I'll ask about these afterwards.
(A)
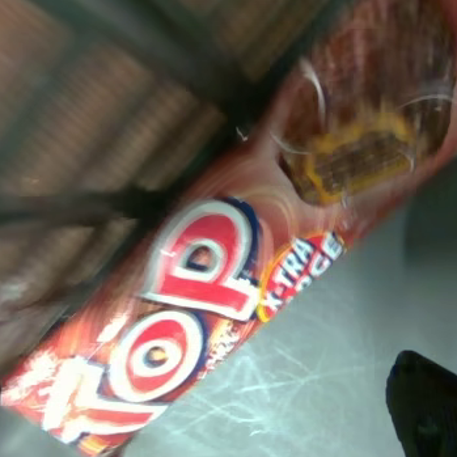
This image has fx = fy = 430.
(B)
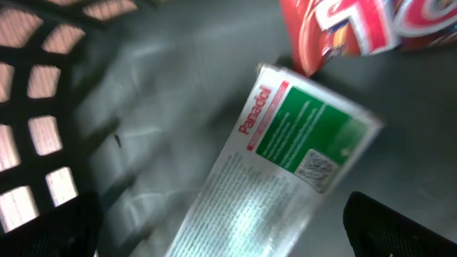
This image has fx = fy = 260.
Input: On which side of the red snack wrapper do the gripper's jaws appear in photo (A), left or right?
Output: left
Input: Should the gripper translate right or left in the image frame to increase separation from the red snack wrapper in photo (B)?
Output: left
